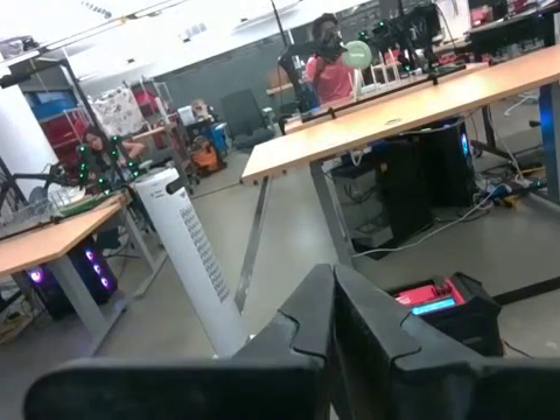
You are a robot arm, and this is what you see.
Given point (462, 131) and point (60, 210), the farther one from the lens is point (60, 210).
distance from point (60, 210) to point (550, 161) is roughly 299 centimetres
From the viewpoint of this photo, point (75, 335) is 252 centimetres away.
